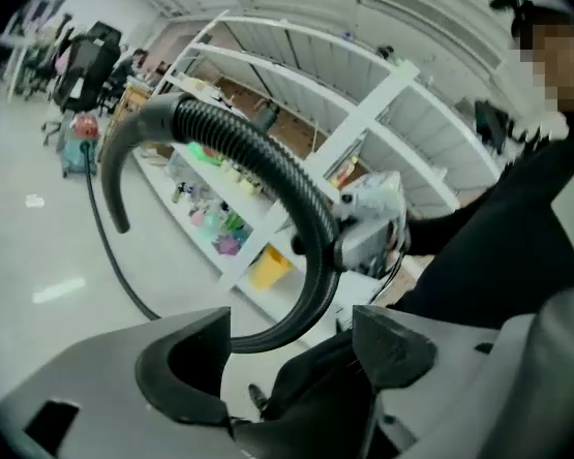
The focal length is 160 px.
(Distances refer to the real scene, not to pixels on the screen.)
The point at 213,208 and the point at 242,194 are 23 cm apart.
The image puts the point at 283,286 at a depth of 127 cm.
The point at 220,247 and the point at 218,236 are 11 cm apart.
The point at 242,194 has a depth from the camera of 112 cm.
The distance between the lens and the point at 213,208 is 108 cm.
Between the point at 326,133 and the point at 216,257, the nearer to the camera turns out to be the point at 216,257.
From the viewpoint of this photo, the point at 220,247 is 116 cm away.
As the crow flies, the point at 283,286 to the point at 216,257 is 59 cm.
